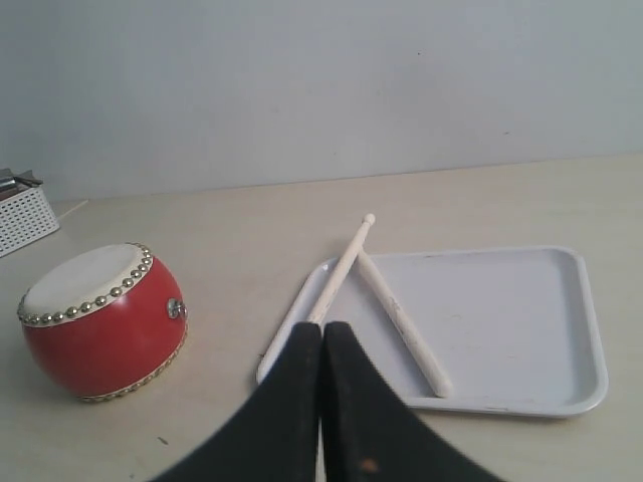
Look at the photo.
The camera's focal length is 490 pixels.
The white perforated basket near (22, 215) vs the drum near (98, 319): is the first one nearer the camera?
no
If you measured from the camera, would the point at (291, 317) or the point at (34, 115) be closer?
The nearer one is the point at (291, 317).
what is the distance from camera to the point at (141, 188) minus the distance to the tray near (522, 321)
Around 24.0 inches deeper.
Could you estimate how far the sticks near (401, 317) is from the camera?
Depth: 17.2 inches.
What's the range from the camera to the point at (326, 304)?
Estimated at 19.1 inches.
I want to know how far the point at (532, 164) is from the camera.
Its depth is about 25.9 inches.
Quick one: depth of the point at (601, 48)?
Depth: 22.1 inches.
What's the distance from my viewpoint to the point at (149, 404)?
17.4 inches.
